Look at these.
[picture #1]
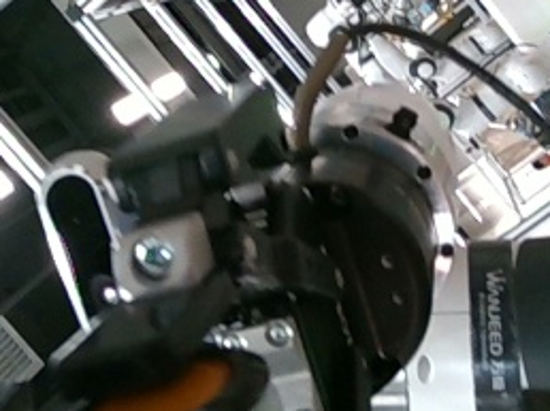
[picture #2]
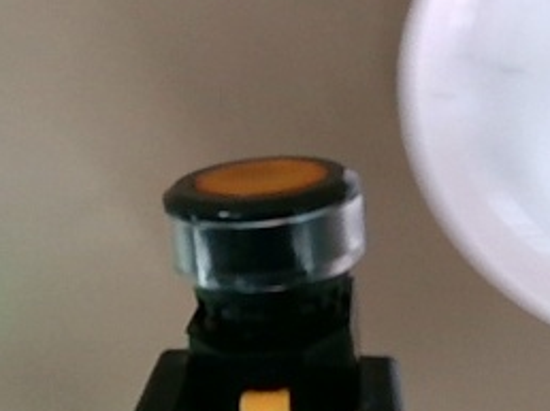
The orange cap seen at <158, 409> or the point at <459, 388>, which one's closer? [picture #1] The orange cap seen at <158, 409> is closer.
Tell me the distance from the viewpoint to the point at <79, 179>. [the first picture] Close to 265 mm.
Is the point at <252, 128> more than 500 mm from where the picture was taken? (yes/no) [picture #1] No.
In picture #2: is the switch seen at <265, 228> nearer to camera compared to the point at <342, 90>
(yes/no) Yes.
